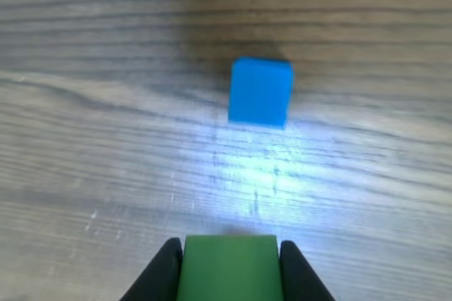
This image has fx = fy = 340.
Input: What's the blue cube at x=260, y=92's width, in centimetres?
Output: ~2.7cm
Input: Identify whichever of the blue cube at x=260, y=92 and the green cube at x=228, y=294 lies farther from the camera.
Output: the blue cube
